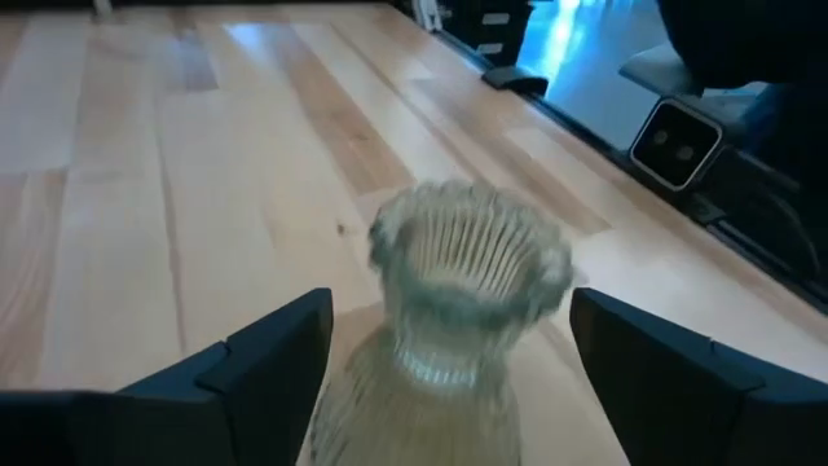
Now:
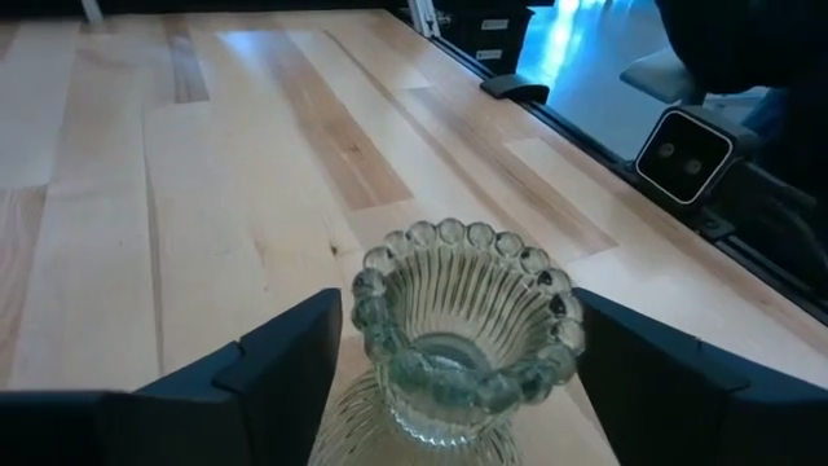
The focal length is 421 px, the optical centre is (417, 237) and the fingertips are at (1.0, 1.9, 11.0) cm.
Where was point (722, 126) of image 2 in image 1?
[712, 114]
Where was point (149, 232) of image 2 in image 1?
[165, 214]
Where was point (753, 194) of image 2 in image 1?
[742, 181]
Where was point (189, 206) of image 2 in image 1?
[203, 190]
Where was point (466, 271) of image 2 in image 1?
[467, 227]
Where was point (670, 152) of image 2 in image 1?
[664, 139]
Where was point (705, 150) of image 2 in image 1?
[697, 138]
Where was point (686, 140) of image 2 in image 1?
[678, 128]
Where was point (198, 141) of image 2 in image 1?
[209, 129]
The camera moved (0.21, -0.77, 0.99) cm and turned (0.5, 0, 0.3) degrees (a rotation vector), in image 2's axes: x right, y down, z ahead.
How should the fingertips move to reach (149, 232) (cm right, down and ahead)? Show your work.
In image 1: (165, 214)
Lens distortion: small
With the camera's turn undone = (165, 214) rotated by (-0.5, 0, -0.3) degrees = (165, 219)
Disparity in x = 165 - 149 = 16 px
Pixels from centre = 165 - 417 = -252 px
Depth = (focal length * move right - pixels from centre * move ahead) / disparity = (421 * 0.21 - (-252) * 0.99) / 16 = (88.41 - (-249.48)) / 16 = 337.89 / 16 = 21.1 cm
Right of the camera: about -13.6 cm
Down from the camera: about -0.2 cm
Offset = (right, down, depth) - fingertips = (-13.6, -0.2, 21.1) - (1.0, 1.9, 11.0) = (-14.6, -2.1, 10.1) cm
Would the fingertips close on that exact spot? no
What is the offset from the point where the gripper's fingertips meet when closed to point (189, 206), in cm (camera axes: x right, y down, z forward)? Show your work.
In image 1: (203, 190)
Lens distortion: small
With the camera's turn undone = (203, 190) rotated by (-0.5, 0, -0.3) degrees = (203, 195)
Disparity in x = 203 - 189 = 14 px
Pixels from centre = 203 - 417 = -214 px
Depth = (focal length * move right - pixels from centre * move ahead) / disparity = (421 * 0.21 - (-214) * 0.99) / 14 = (88.41 - (-211.86)) / 14 = 300.27 / 14 = 21.4 cm
Right of the camera = (x - centre x) * depth / focal length = (189 - 417) * 21.4 / 421 = -11.6 cm
Down from the camera = (y - centre y) * depth / focal length = (206 - 237) * 21.4 / 421 = -1.6 cm
Offset = (right, down, depth) - fingertips = (-11.6, -1.6, 21.4) - (1.0, 1.9, 11.0) = (-12.6, -3.5, 10.4) cm
Would the fingertips close on that exact spot? no
